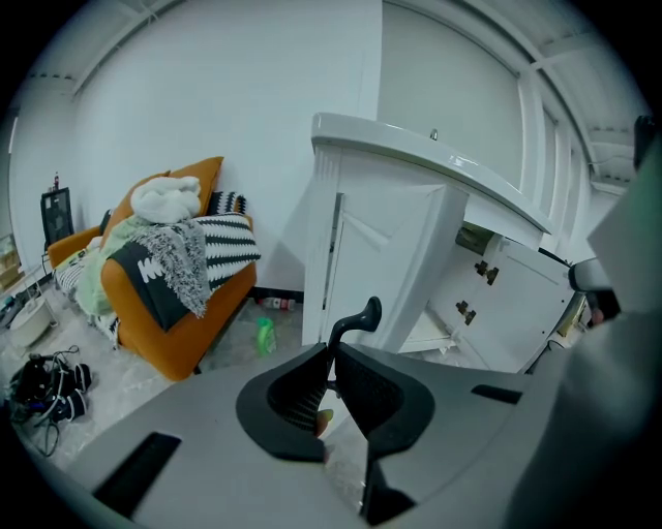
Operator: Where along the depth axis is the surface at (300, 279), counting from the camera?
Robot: 36.6 inches
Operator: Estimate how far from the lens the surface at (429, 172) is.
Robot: 11.1 inches
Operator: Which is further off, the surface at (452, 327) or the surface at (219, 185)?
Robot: the surface at (219, 185)
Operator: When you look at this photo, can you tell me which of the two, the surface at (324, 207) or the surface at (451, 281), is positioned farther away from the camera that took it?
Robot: the surface at (451, 281)
